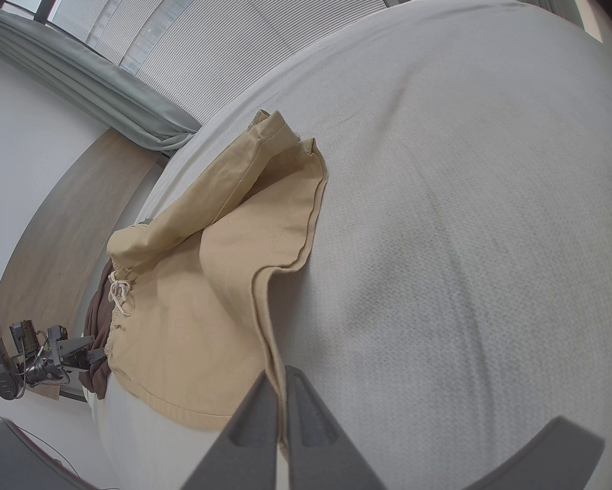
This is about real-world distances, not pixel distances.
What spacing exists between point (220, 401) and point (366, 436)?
8.7 cm

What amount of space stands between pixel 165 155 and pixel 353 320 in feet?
5.005

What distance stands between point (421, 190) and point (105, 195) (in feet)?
4.191

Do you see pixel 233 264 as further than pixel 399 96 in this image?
No

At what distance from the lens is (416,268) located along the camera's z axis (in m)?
0.085

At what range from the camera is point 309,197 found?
0.455ft

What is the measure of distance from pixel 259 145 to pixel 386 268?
0.116 m

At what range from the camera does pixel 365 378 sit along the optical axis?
73mm

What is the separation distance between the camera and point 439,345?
65mm

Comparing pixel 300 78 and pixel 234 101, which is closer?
pixel 300 78

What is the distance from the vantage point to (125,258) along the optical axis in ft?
0.711

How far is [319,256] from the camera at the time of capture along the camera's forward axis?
0.118 meters

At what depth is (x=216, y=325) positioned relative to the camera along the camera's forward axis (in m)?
0.124

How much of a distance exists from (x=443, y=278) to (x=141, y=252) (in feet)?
0.936

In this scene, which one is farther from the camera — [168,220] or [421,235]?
[168,220]

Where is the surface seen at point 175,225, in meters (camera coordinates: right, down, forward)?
(-0.124, -0.021, 0.169)

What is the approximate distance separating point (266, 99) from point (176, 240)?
394mm

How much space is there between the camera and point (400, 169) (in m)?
0.115

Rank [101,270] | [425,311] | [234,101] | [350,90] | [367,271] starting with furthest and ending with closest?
1. [234,101]
2. [101,270]
3. [350,90]
4. [367,271]
5. [425,311]

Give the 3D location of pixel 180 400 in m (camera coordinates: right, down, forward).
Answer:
(-0.092, 0.115, 0.106)

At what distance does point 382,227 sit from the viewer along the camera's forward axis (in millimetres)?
105

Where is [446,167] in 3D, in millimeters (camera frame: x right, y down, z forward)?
(78, -43, 98)

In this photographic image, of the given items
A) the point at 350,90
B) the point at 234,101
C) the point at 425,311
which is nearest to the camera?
the point at 425,311
